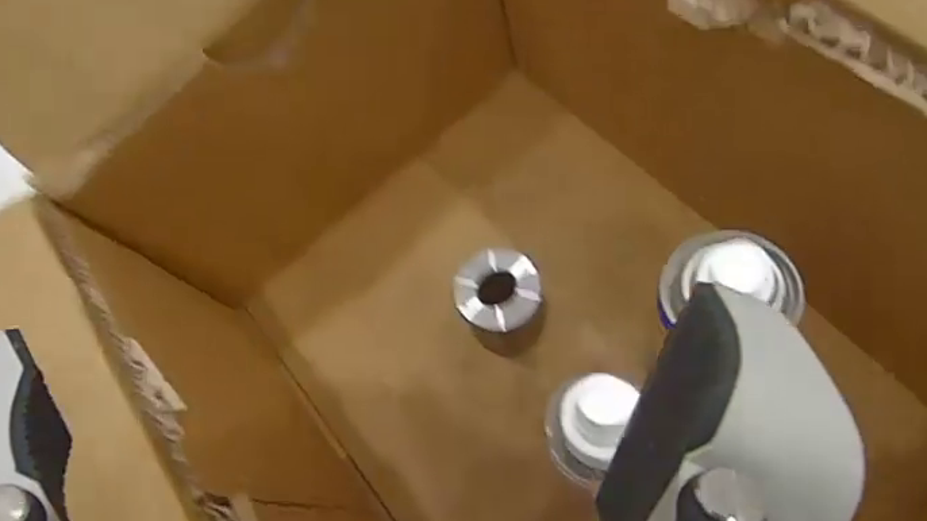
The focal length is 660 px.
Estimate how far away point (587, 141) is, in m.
0.35
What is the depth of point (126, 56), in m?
0.27
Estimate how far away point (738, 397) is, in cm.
8.1
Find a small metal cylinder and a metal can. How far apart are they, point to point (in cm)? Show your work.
Small metal cylinder: pixel (496, 292), depth ≈ 30.8 cm
Metal can: pixel (742, 262), depth ≈ 20.9 cm
Offset across the image ≈ 6.6 cm
Depth offset = 30.8 − 20.9 = 9.9 cm
Total distance = √(offset across the image² + depth offset²) = √(6.6² + 9.9²) = 11.9 cm
